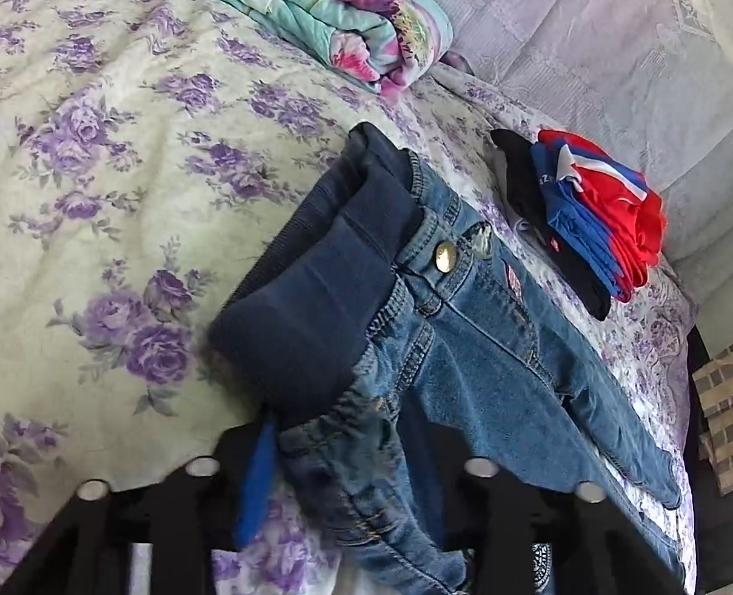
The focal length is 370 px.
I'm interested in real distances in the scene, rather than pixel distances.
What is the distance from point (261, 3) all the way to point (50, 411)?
1.402 feet

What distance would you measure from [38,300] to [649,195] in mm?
651

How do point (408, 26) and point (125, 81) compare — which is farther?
point (408, 26)

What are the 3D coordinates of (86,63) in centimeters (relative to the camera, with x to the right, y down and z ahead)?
(-16.7, -14.6, 14.5)

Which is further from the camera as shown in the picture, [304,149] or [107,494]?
[304,149]

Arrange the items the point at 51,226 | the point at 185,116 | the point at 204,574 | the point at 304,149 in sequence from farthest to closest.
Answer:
the point at 304,149, the point at 185,116, the point at 51,226, the point at 204,574

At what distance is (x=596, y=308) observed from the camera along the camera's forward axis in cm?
49.0

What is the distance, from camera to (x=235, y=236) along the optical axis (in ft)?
0.492

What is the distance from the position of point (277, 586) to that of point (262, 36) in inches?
16.51

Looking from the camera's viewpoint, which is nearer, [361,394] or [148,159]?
[361,394]

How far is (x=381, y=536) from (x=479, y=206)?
36.0 centimetres

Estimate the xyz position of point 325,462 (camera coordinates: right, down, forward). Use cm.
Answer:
(-1.2, 4.9, 10.2)

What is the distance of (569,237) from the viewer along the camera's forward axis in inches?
15.94

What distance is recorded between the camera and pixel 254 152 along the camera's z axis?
190 millimetres

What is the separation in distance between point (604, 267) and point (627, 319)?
1.118 feet

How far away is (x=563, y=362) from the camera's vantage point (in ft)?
0.942

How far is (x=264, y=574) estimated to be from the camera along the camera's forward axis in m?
0.085

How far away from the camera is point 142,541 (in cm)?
5.6

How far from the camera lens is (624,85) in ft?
1.817

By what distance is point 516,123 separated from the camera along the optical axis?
0.616 metres

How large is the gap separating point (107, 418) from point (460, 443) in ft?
0.313

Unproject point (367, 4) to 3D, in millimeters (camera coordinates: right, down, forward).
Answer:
(7, -308, 304)

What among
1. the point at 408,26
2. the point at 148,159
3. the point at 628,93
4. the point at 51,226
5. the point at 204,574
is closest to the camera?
the point at 204,574
